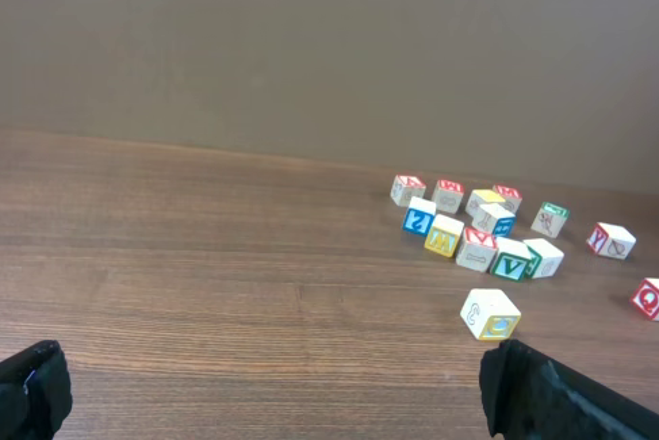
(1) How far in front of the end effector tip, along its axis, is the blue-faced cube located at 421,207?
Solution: 37.1 centimetres
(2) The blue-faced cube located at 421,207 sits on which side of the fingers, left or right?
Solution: Right
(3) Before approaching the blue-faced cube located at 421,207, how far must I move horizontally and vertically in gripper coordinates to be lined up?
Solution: 15.5 centimetres right; 14.4 centimetres down
